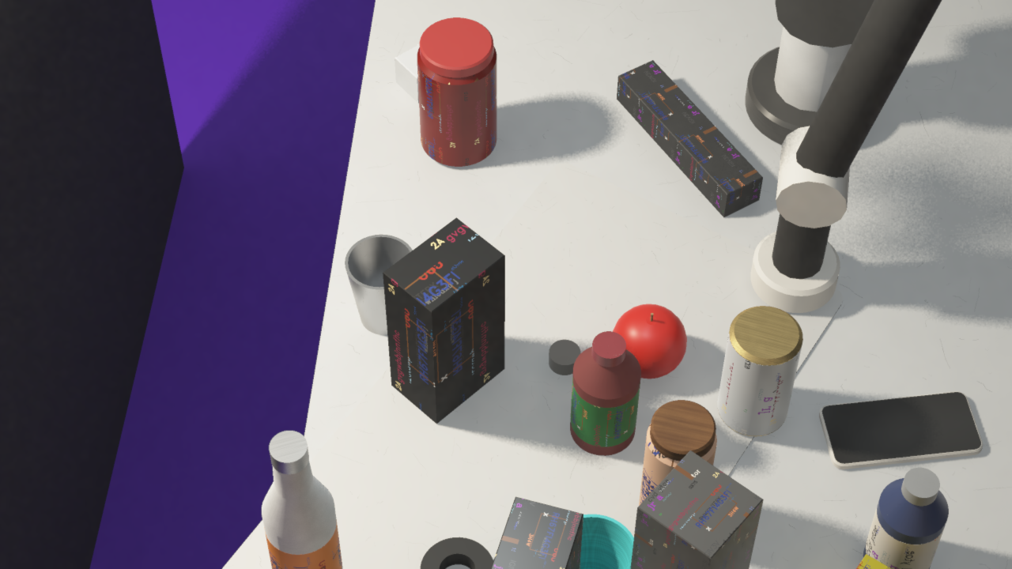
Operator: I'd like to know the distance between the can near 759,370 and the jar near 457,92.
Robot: 0.43 m.
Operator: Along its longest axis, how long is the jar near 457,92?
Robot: 0.16 m.
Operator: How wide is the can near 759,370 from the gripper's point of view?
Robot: 0.06 m.
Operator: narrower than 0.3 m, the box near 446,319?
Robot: Yes.
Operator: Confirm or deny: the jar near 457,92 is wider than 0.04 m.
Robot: Yes.
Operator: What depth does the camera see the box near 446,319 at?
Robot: 1.66 m.
